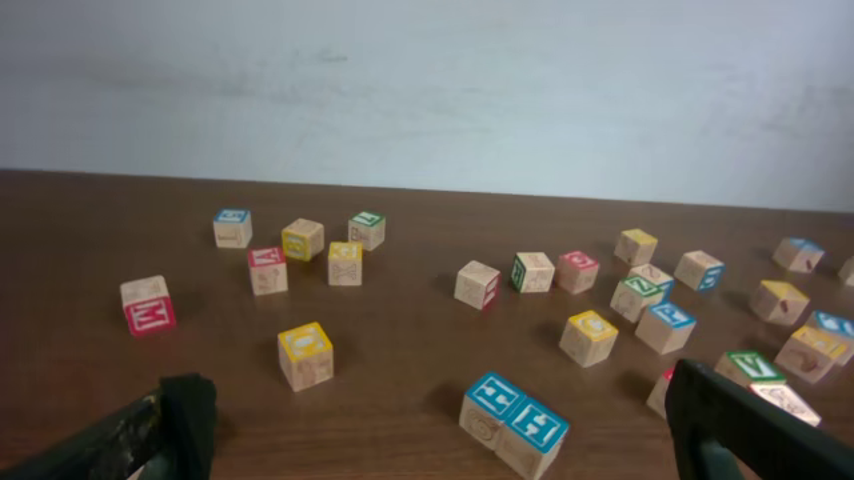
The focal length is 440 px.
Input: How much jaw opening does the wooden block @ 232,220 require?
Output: 0.036m
